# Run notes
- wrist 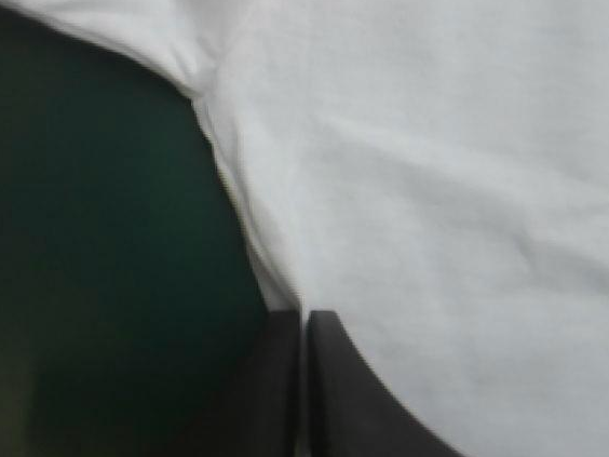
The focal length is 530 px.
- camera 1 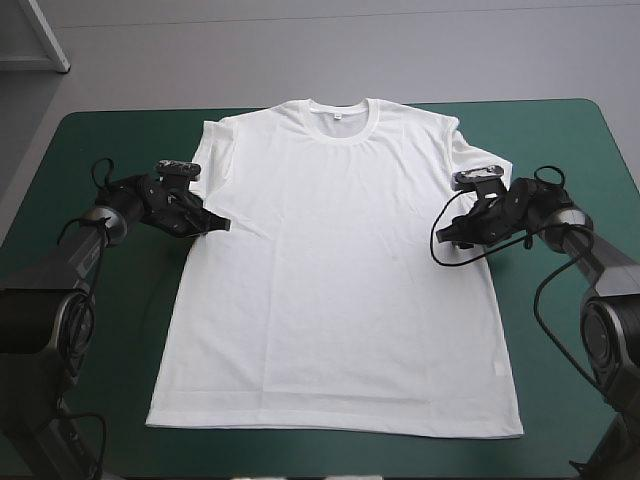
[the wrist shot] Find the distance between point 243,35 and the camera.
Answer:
Depth: 4.8 inches.
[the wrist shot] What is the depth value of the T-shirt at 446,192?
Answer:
Approximately 4.8 inches.
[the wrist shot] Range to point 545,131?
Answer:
Depth: 5.0 inches.
